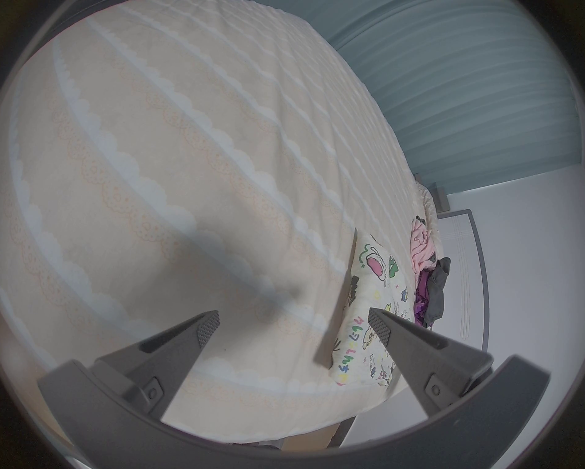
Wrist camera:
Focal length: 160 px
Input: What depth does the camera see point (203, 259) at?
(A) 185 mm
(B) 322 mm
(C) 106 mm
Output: C
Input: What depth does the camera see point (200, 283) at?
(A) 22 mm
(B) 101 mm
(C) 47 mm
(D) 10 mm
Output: B
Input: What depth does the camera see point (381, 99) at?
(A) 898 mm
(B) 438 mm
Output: A
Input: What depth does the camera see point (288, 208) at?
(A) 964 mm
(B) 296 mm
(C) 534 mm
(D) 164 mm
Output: D
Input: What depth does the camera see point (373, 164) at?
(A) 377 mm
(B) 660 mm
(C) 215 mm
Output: A
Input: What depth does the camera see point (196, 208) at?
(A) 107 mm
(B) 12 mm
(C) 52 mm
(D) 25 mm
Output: A
